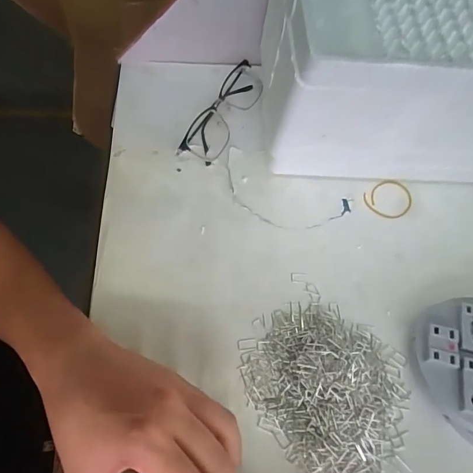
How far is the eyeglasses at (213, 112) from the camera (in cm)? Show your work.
Edge pixels: (244, 59), (178, 155)
Real size ≈ 12.7 cm
Size in the image = √((244 - 178)² + (155 - 59)²) = 116 px
Focal length ≈ 380 px
Distance = focal length · real size / size in the image = 380 · 12.7 / 116 = 41.6 cm
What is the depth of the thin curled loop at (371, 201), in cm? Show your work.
Edge pixels: (363, 199), (412, 199)
Real size ≈ 5.0 cm
Size in the image = 412 - 363 = 49 px
Distance = focal length · real size / size in the image = 380 · 5.0 / 49 = 38.8 cm
